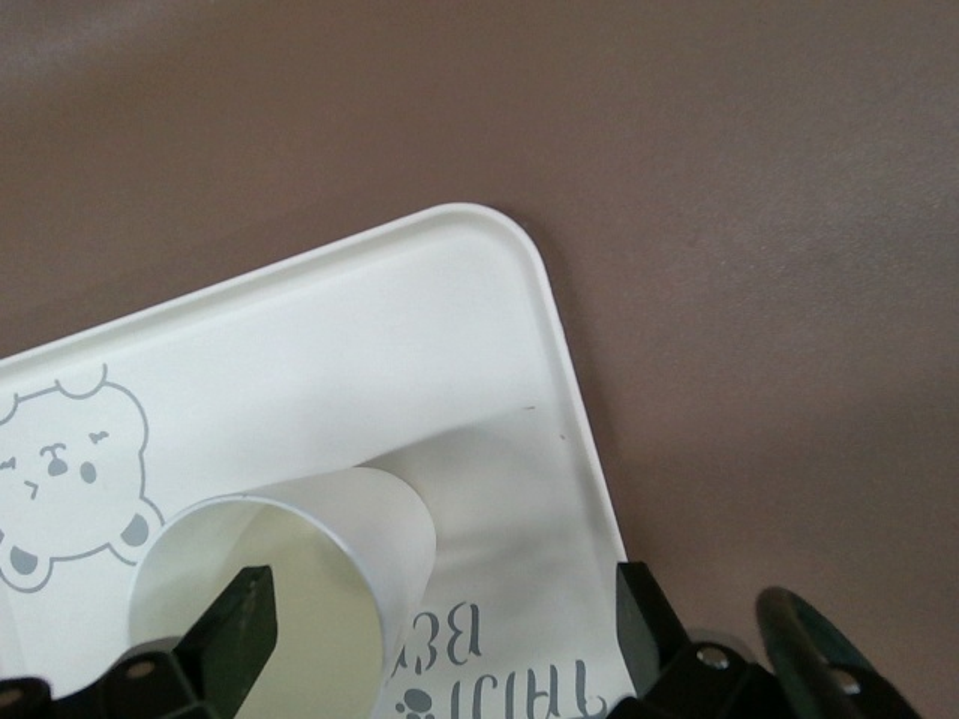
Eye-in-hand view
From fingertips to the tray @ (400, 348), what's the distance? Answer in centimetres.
about 9.3 cm
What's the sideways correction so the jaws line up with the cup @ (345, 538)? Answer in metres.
left: 0.025 m
